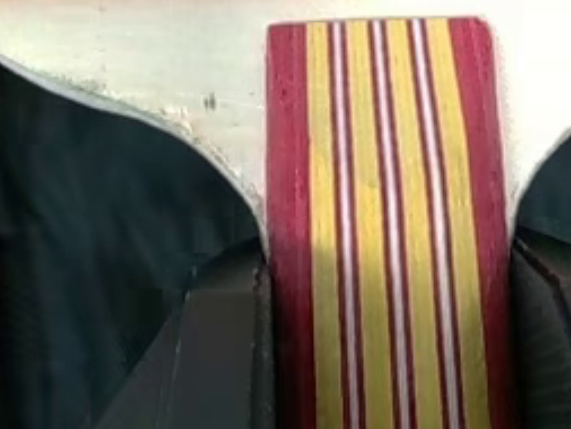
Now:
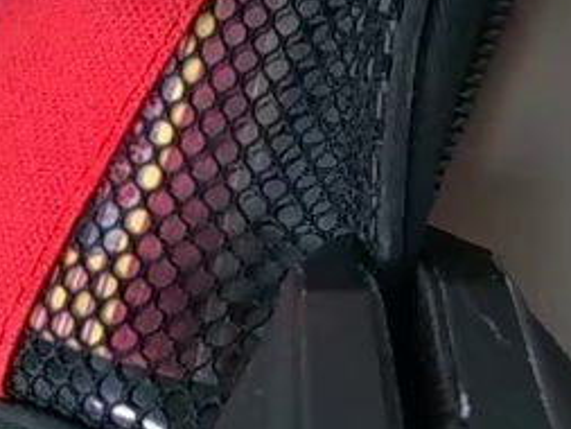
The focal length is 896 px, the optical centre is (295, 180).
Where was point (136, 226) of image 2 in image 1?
out of view
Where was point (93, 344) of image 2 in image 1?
out of view
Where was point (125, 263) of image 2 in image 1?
out of view
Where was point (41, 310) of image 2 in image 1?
out of view
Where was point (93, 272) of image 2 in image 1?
out of view
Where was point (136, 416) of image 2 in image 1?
out of view
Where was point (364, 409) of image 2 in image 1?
on the gripper
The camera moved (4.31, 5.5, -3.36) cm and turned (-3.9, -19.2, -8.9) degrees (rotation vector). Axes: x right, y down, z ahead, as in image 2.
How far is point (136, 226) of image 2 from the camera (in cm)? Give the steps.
In image 1: out of view, so can't triangulate
Depth ≈ 11.7 cm
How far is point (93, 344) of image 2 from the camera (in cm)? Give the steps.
In image 1: out of view, so can't triangulate
Depth ≈ 11.3 cm
